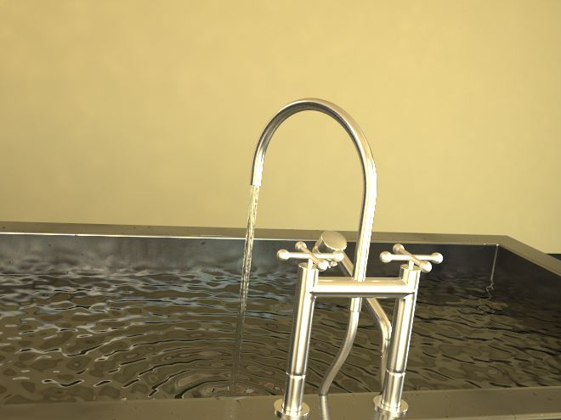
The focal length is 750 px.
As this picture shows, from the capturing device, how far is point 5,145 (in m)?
4.06

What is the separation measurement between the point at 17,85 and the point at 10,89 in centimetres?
4

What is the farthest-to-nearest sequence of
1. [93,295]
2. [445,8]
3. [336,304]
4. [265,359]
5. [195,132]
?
[445,8] > [195,132] > [336,304] > [93,295] > [265,359]

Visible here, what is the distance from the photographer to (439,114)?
192 inches

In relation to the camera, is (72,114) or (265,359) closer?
(265,359)

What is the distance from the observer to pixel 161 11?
4.15 m

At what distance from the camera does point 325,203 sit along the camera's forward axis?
478 centimetres

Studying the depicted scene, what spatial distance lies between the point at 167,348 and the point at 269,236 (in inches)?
23.7

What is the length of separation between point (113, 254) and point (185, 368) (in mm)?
553

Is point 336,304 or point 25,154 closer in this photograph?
point 336,304

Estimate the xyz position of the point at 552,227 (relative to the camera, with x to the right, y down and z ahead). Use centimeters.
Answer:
(187, 12, 538)

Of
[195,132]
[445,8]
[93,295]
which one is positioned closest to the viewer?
[93,295]

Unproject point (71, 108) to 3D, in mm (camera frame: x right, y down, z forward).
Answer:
(-1169, -570, 4128)

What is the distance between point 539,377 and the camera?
1684 millimetres

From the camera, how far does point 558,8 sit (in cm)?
496

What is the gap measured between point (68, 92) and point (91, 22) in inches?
16.2

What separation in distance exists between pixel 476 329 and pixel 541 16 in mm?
3605

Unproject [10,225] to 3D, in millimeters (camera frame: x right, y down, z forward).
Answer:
(-697, 40, 1907)

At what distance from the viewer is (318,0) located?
4.43 metres

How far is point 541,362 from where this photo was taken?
1.76 metres

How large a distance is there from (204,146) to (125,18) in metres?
0.87

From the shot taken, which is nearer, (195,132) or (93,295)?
(93,295)

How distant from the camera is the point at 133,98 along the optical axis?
4226mm
